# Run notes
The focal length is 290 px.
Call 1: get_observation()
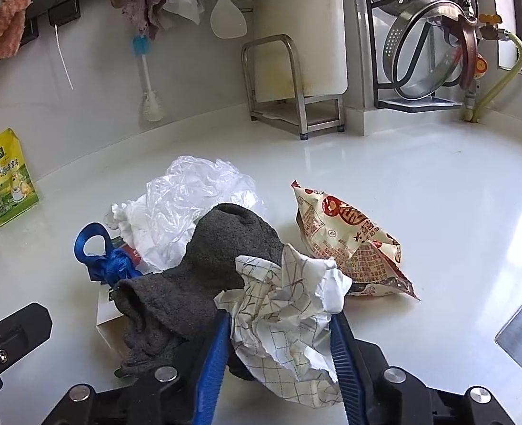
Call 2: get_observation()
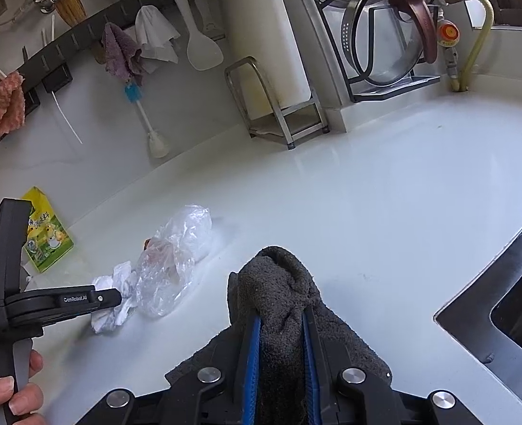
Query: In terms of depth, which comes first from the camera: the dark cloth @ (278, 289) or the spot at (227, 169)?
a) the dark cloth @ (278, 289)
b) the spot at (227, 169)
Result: a) the dark cloth @ (278, 289)
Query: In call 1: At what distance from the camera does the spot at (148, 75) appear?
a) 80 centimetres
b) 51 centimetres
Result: b) 51 centimetres
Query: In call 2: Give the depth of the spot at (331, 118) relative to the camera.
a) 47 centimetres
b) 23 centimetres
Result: a) 47 centimetres
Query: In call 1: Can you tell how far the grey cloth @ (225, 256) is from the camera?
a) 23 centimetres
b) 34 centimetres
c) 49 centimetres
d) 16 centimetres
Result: d) 16 centimetres
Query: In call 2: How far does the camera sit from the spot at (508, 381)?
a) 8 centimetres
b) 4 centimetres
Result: a) 8 centimetres
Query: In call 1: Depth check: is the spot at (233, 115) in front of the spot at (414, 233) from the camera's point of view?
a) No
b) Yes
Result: a) No
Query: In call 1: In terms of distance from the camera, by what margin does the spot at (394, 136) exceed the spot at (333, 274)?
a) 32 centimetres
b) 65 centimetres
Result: a) 32 centimetres
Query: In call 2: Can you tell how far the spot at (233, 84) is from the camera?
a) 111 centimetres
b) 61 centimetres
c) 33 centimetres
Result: b) 61 centimetres
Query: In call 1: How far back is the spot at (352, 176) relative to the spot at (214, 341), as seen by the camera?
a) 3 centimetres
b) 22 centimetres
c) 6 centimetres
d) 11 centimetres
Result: b) 22 centimetres
